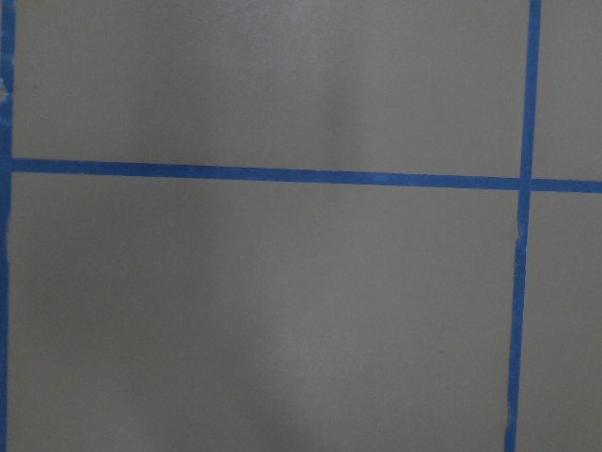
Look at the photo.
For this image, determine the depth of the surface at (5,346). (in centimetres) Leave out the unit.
32.1
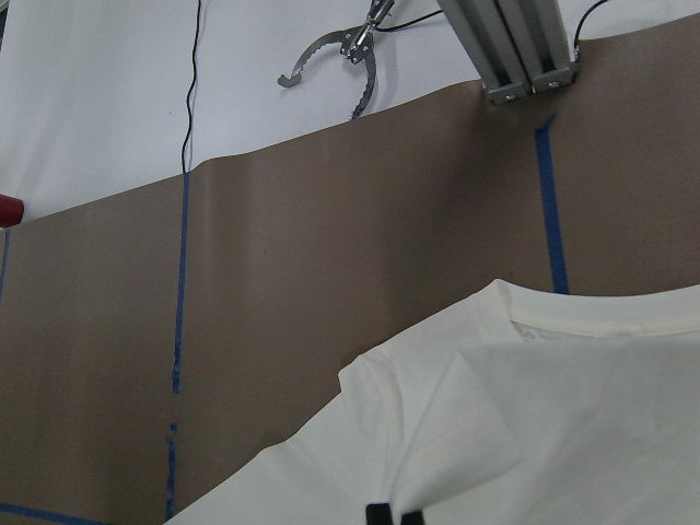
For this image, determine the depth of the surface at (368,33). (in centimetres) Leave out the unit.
60.6
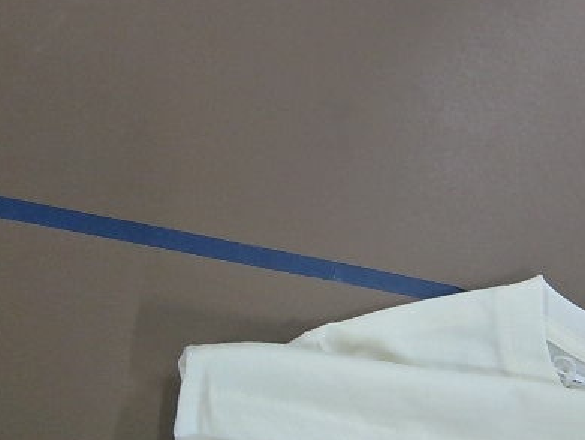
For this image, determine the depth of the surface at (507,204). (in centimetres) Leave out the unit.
37.6
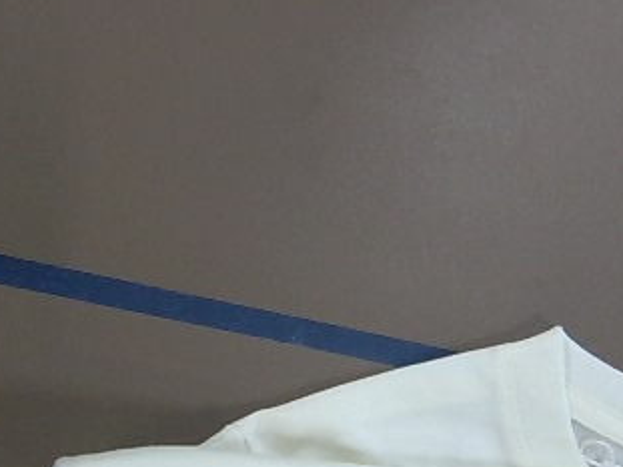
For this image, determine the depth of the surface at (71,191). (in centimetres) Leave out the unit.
32.1
